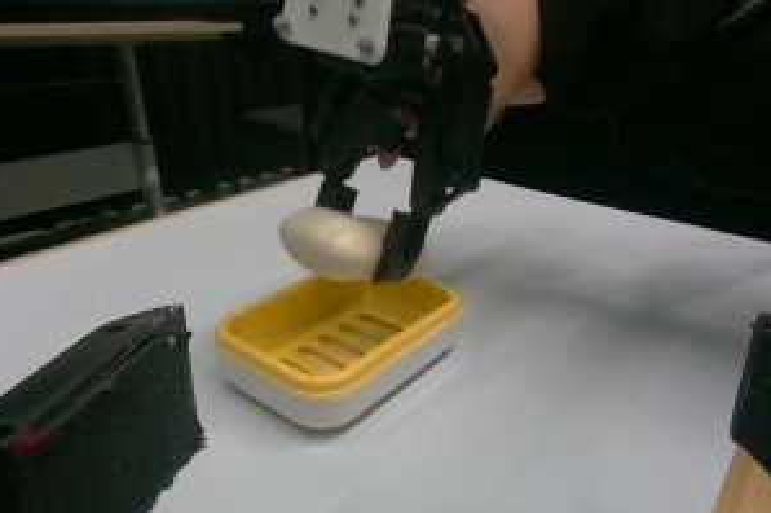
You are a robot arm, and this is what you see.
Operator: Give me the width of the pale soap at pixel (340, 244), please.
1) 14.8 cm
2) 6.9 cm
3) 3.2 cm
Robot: 3
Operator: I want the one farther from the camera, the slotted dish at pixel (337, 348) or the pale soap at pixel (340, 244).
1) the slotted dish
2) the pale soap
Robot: 1
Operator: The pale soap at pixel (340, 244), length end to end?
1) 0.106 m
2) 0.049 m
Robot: 2
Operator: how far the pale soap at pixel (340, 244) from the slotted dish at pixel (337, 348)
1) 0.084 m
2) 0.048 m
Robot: 1
